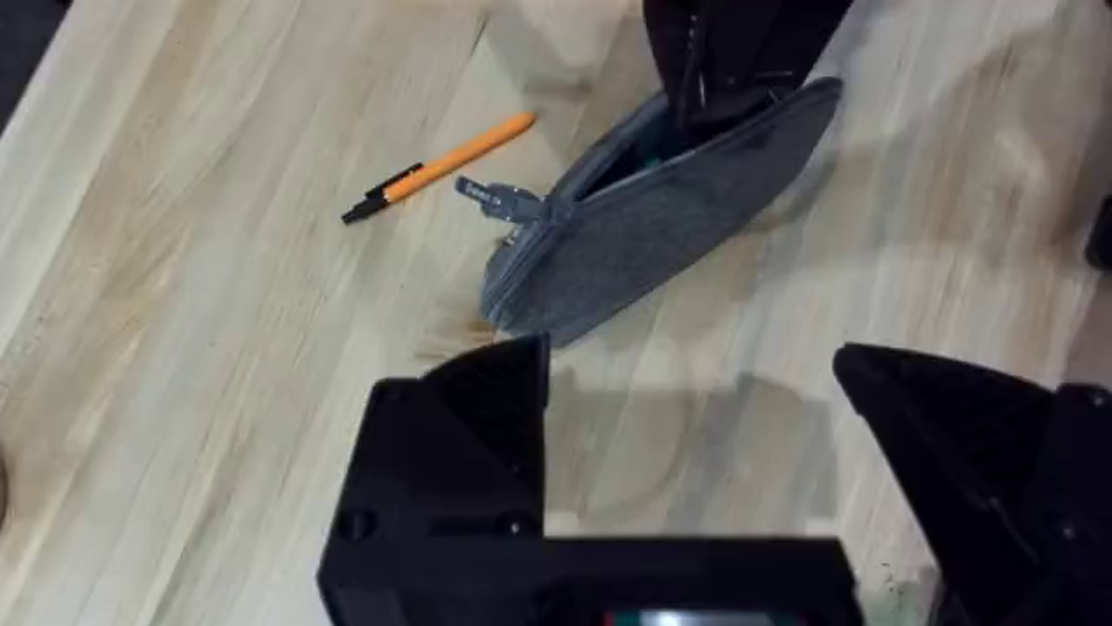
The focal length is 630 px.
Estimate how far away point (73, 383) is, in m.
0.43
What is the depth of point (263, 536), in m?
0.40
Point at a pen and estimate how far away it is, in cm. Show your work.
Pixel: (442, 164)
Endpoints: (342, 219), (532, 113)
Size in the image = sqrt((532 - 342)^2 + (219 - 113)^2) = 218 px
Real size: about 14.5 cm
Depth = focal length * real size / size in the image = 630 * 14.5 / 218 = 41.9 cm
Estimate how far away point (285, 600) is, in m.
0.39
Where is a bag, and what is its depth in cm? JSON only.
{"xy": [669, 199], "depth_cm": 33.3}
